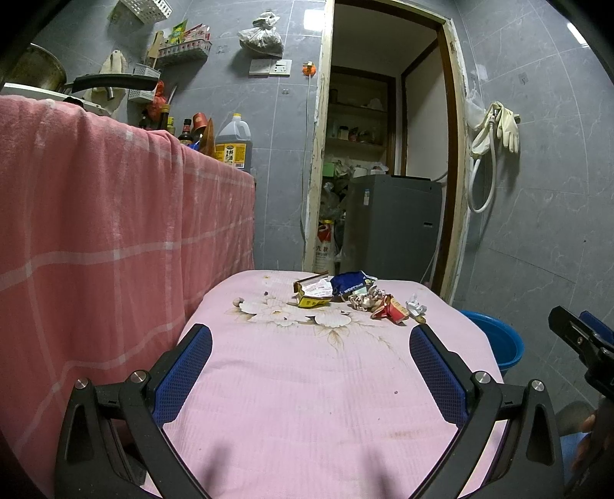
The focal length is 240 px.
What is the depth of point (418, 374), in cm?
21.6
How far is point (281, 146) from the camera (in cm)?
83.1
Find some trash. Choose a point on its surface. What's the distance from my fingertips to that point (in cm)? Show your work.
Where the fingertips would meet: at (308, 320), depth ≈ 13.1 cm
Trash: at (314, 290), depth ≈ 38.8 cm
Ahead = object depth - fingertip depth = 38.8 - 13.1 = 25.7 cm
Right of the fingertips ≈ 1.0 cm
Down from the fingertips ≈ 1.7 cm
Total distance = sqrt(ahead^2 + right^2 + down^2) = sqrt(25.7^2 + 1.0^2 + 1.7^2) = 25.8 cm
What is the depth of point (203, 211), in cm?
37.1
